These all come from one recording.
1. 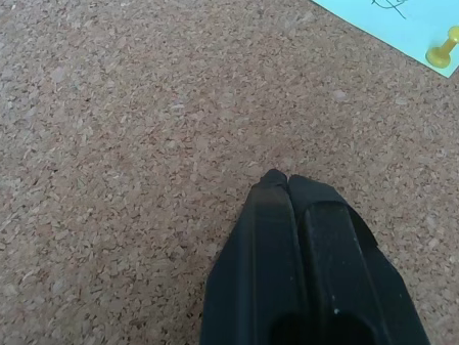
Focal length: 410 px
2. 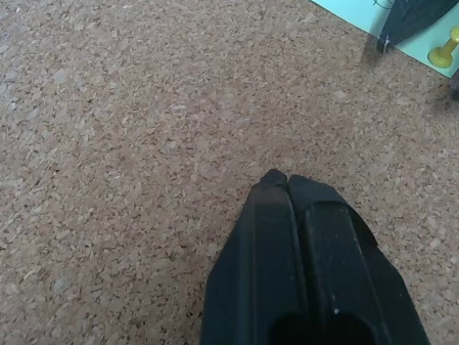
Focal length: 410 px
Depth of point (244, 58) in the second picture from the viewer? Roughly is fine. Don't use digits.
thirteen centimetres

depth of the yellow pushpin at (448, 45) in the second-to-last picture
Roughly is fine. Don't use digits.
twelve centimetres

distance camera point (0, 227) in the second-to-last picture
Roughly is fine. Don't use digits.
ten centimetres

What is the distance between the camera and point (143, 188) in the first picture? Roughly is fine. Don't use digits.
eleven centimetres

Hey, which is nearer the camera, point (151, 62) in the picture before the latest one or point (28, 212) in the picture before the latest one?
point (28, 212) in the picture before the latest one

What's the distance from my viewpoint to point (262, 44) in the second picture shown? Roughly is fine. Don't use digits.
thirteen centimetres

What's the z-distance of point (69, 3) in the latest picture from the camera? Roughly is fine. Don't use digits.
fourteen centimetres

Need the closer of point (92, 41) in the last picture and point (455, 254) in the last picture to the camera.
point (455, 254) in the last picture

